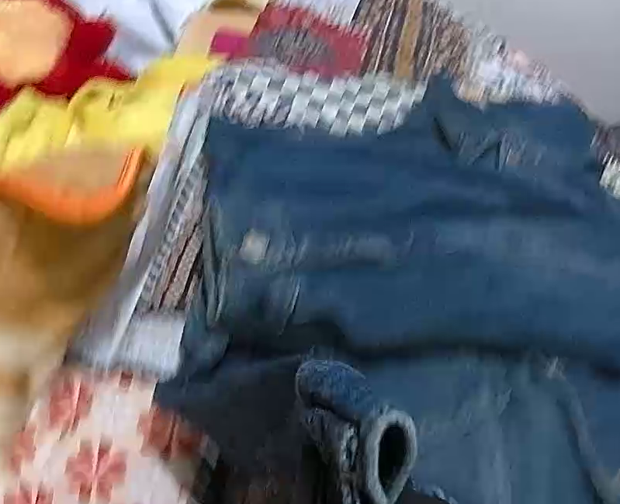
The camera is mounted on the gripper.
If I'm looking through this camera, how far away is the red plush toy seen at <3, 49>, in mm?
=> around 403 millimetres
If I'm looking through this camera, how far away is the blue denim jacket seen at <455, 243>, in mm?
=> around 326 millimetres
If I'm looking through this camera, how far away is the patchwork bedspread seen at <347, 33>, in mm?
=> around 622 millimetres
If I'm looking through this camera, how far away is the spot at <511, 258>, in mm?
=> around 326 millimetres
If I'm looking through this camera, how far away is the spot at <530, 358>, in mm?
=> around 271 millimetres
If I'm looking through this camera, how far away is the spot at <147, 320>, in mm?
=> around 298 millimetres
